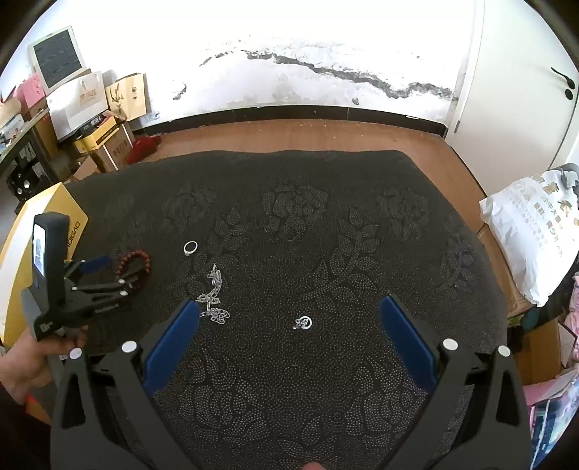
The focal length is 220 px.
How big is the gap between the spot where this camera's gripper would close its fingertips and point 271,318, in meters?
0.099

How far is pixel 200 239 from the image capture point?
27.4cm

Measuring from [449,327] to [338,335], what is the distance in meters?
0.135

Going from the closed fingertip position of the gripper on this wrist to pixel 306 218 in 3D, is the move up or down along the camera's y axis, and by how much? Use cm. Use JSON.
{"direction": "up", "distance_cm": 6.0}

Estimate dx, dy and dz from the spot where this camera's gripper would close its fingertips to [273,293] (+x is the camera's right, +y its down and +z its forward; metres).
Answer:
(-0.020, 0.023, 0.102)

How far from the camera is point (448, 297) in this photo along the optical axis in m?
0.213

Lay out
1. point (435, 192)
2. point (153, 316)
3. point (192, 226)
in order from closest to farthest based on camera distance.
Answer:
point (153, 316) < point (192, 226) < point (435, 192)

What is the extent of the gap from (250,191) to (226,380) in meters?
0.252

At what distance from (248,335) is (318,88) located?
1.470m

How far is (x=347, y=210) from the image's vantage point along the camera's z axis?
296 mm

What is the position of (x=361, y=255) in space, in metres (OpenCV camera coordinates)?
(0.083, 0.022, 0.254)

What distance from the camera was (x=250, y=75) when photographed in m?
1.128

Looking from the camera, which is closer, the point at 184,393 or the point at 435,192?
the point at 184,393

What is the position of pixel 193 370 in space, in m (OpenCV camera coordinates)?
(-0.098, 0.135, 0.179)

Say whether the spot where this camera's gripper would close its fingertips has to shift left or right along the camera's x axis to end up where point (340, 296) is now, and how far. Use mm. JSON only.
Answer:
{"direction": "right", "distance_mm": 51}

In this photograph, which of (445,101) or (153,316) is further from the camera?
(445,101)

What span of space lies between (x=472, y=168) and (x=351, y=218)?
1416 millimetres

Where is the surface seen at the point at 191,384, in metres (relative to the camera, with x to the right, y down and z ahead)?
(-0.100, 0.148, 0.169)

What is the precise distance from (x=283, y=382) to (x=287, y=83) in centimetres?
151.0

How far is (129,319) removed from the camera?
0.676ft

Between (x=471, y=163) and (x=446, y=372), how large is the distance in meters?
1.605

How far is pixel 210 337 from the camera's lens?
0.660ft

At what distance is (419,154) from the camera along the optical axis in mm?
1151

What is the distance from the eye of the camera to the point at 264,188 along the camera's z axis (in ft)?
1.068

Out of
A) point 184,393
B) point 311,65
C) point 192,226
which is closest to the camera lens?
point 184,393

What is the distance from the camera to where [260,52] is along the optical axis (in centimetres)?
99.7

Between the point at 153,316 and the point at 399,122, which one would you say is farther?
the point at 399,122
